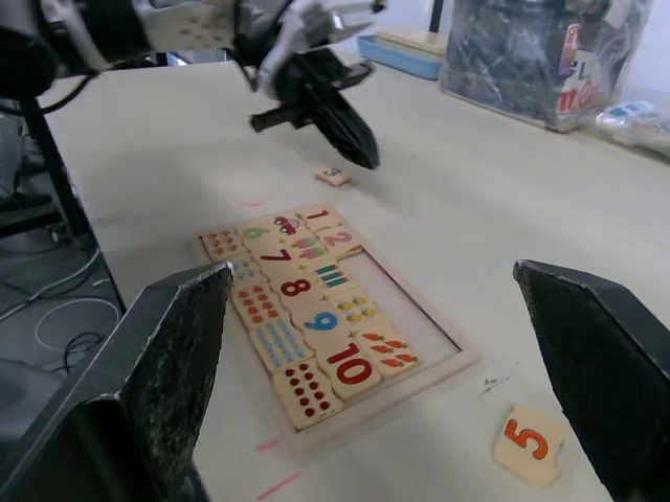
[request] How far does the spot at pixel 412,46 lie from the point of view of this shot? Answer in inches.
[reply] 31.6 inches
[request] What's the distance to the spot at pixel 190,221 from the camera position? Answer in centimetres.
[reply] 35.0 centimetres
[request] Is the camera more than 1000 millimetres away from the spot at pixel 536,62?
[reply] nope
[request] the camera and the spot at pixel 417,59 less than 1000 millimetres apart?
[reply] yep
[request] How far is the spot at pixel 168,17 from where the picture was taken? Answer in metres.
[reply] 0.317 metres
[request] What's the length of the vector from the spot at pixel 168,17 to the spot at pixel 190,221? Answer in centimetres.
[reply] 16.2 centimetres
